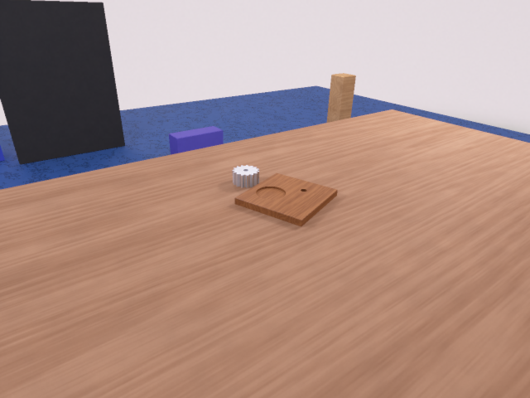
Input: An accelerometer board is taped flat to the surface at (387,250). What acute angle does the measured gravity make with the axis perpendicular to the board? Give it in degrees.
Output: 0
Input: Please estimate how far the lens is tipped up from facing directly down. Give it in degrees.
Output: 63
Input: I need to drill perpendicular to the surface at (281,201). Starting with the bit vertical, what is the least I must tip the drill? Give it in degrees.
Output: 6
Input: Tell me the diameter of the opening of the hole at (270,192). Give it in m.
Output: 0.04
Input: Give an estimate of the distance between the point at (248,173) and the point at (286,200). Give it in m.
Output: 0.09
